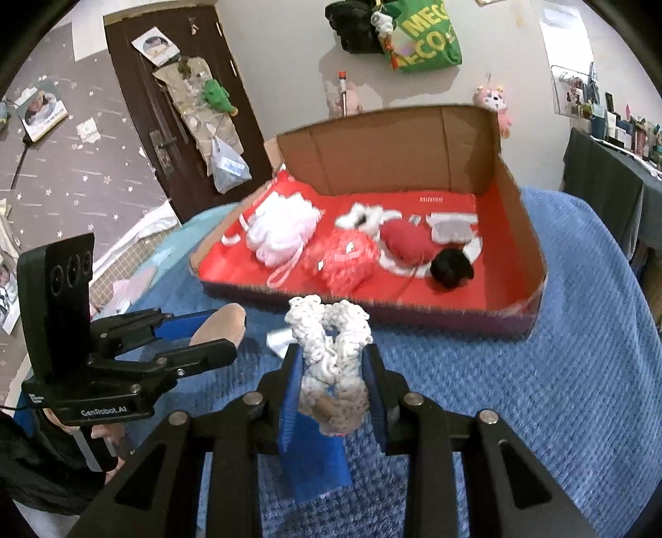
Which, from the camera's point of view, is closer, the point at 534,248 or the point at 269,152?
the point at 534,248

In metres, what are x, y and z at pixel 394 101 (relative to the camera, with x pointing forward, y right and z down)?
(0.987, 0.316, -0.927)

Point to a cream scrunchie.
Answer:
(329, 335)

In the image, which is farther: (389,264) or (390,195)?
(390,195)

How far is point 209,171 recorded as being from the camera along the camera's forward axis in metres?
1.18

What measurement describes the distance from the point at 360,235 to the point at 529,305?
0.15m

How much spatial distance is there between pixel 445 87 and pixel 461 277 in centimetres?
119.3

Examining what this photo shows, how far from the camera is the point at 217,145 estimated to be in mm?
1107

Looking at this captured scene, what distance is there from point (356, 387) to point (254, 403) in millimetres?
47

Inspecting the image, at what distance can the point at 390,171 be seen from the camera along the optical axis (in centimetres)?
36.0

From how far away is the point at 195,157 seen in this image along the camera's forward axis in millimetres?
1113

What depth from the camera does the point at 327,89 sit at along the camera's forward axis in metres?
1.08

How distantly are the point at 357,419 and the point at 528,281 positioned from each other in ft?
0.51

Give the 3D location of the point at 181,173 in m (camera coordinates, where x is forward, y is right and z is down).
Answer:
(1.059, -0.787, -0.596)

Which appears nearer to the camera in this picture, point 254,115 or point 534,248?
point 534,248

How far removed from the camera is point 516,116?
0.73m

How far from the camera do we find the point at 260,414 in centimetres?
6.6

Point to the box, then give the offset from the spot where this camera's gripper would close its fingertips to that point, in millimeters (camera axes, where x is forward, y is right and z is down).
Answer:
(389, 147), offset (202, 85, -245)

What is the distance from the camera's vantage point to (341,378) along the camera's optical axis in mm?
101

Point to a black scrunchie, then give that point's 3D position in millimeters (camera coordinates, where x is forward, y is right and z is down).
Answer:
[451, 269], at (193, 99, -15)
